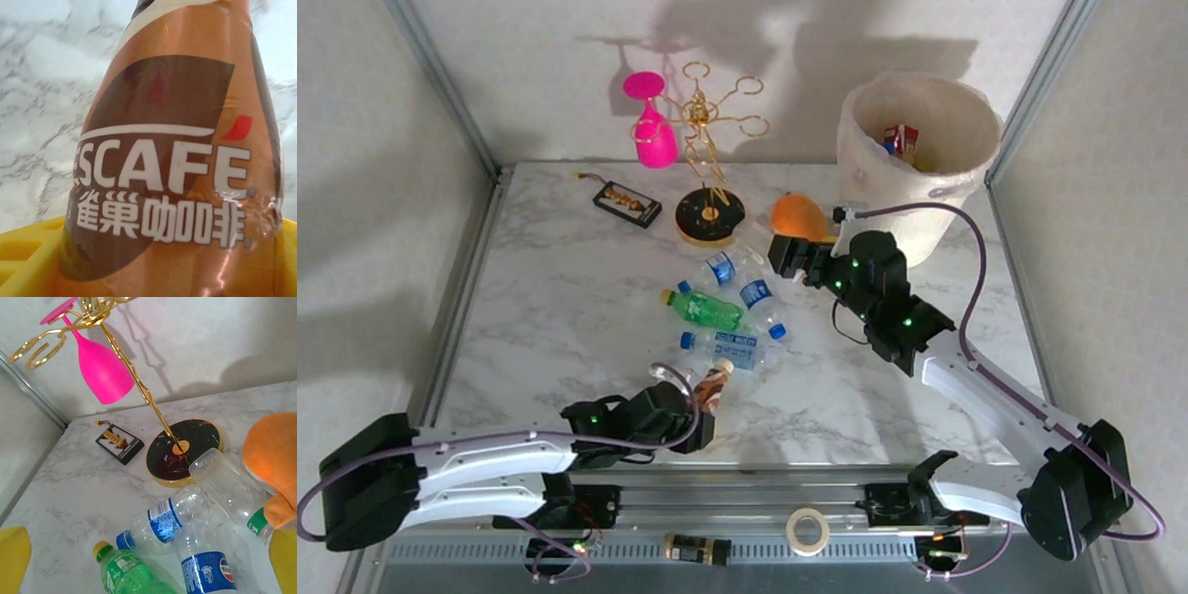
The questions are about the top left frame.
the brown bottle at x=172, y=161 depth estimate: 0.06 m.
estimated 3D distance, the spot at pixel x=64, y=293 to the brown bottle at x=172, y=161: 0.04 m.
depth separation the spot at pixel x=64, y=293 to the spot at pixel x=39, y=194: 0.04 m.
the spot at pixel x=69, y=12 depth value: 0.11 m.
